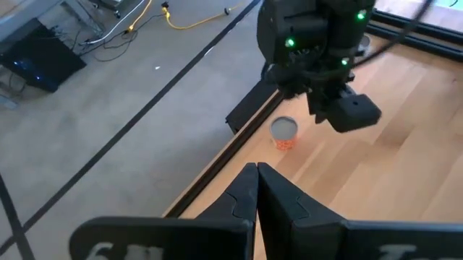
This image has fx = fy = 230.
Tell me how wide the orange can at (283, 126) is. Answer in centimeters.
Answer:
Somewhere near 5.8 cm.
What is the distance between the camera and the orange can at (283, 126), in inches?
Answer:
The camera is 21.4 in from the orange can at (283, 126).
